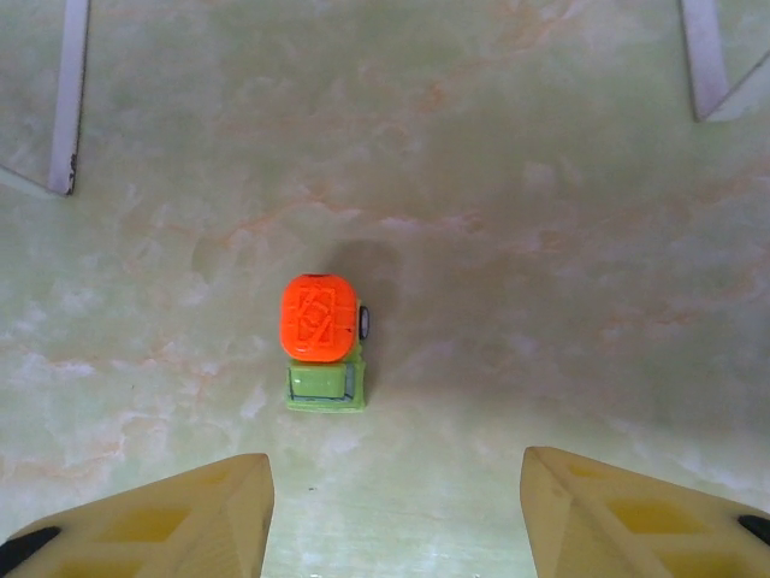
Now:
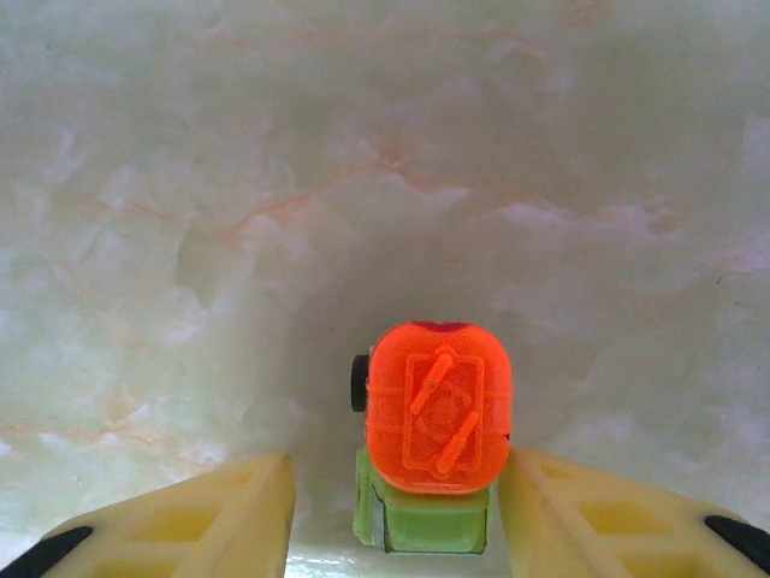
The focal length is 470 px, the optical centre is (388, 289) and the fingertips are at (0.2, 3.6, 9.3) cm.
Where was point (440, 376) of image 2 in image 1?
[312, 298]
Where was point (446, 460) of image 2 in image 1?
[314, 340]
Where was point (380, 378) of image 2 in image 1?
[286, 301]
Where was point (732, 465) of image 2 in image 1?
[513, 370]
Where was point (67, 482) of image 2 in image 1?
[126, 389]
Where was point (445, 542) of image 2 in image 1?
[320, 389]
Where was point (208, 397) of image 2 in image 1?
[208, 336]
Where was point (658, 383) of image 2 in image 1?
[470, 321]
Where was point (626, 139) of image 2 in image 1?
[453, 177]
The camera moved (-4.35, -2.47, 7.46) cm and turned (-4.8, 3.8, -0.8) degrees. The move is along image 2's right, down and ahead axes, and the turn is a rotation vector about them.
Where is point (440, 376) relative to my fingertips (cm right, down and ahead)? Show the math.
Same point in image 1: (312, 298)
Lens distortion: small
Corrected for the turn = (312, 298) rotated by (4.8, -3.8, 0.8) degrees = (280, 257)
Shift in x = 280 − 440 = -160 px
Pixels from centre = 280 − 388 = -108 px
Depth = (focal length × move right − pixels from centre × move ahead) / shift = (470 × (-4.35) − (-108) × 7.46) / (-160) = (-2044.5 − (-805.68)) / (-160) = -1238.82 / (-160) = 7.7 cm
Right of the camera = (x − centre x) × depth / focal length = (440 − 388) × 7.7 / 470 = 0.9 cm
Down from the camera = (y − centre y) × depth / focal length = (376 − 289) × 7.7 / 470 = 1.4 cm
Offset = (right, down, depth) − fingertips = (0.9, 1.4, 7.7) − (0.2, 3.6, 9.3) = (0.7, -2.2, -1.6) cm
Between the fingers? no
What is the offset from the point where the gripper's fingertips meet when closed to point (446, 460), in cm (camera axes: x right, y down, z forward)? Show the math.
Same point in image 1: (314, 340)
Lens distortion: small
Corrected for the turn = (314, 340) rotated by (4.8, -3.8, 0.8) degrees = (282, 300)
Shift in x = 282 − 446 = -164 px
Pixels from centre = 282 − 388 = -106 px
Depth = (focal length × move right − pixels from centre × move ahead) / shift = (470 × (-4.35) − (-106) × 7.46) / (-164) = (-2044.5 − (-790.76)) / (-164) = -1253.74 / (-164) = 7.6 cm
Right of the camera = (x − centre x) × depth / focal length = (446 − 388) × 7.6 / 470 = 0.9 cm
Down from the camera = (y − centre y) × depth / focal length = (460 − 289) × 7.6 / 470 = 2.8 cm
Offset = (right, down, depth) − fingertips = (0.9, 2.8, 7.6) − (0.2, 3.6, 9.3) = (0.7, -0.8, -1.7) cm
Between the fingers? maybe
